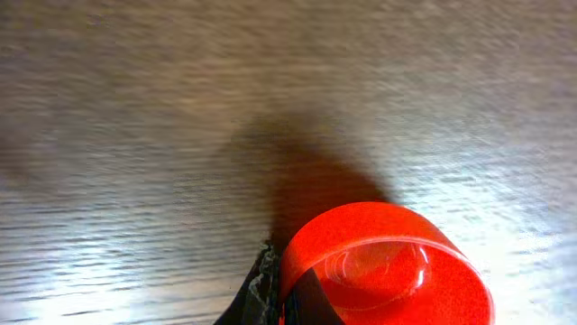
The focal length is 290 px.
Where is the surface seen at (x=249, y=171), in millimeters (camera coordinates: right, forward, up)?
(-12, 91, -2)

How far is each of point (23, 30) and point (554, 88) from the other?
0.155 m

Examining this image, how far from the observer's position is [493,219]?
0.351ft

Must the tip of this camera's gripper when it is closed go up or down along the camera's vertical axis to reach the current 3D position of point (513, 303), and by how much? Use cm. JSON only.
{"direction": "down", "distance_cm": 2.5}

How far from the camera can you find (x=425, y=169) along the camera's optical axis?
0.320 feet

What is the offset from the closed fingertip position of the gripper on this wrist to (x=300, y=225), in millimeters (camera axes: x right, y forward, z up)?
(5, 3, 13)

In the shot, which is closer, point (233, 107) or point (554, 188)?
point (233, 107)

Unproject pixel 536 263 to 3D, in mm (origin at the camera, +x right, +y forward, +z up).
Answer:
(99, 116, -40)

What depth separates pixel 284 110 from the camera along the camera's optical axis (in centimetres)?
8.7

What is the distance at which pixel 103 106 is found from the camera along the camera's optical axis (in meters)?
0.081

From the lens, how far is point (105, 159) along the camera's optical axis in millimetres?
85

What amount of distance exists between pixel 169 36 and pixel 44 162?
52mm

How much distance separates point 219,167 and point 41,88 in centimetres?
5.2

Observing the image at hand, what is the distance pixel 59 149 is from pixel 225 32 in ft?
0.190

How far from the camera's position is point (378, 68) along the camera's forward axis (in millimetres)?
86

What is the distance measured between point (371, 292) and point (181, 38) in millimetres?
103

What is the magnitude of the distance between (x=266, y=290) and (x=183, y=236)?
4.1 centimetres

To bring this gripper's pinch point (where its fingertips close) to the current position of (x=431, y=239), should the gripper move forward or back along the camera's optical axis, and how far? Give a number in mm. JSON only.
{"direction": "back", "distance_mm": 17}

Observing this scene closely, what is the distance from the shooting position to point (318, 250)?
0.252 feet

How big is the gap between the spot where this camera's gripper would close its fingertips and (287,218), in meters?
0.016

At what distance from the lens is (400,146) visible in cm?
9.4

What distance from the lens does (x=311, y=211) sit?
0.320ft

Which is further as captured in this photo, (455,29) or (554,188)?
(554,188)

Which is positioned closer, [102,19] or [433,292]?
[102,19]

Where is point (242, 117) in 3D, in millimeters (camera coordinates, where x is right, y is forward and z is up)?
(-14, 86, 13)
